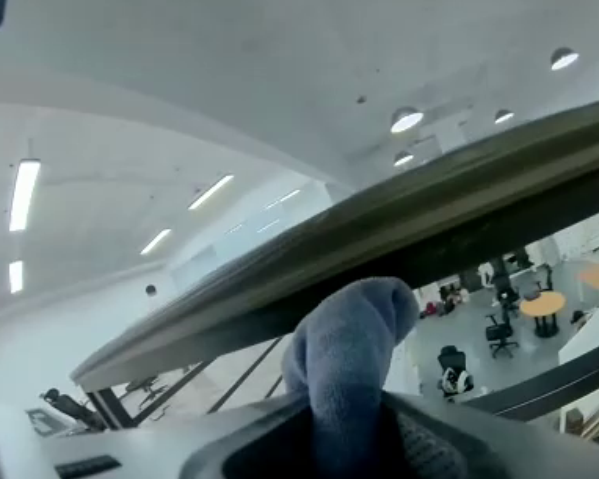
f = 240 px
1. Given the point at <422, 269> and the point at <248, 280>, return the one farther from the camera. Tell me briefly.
Probably the point at <248, 280>.
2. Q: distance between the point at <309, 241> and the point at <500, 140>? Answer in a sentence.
That's roughly 16.7 cm.
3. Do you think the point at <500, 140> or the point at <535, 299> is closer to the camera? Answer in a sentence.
The point at <500, 140> is closer to the camera.
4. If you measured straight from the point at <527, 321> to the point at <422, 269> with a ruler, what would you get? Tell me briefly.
About 701.3 cm.
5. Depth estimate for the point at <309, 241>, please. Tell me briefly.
Looks like 19.5 cm.
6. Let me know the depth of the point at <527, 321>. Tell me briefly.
About 405.4 cm from the camera.
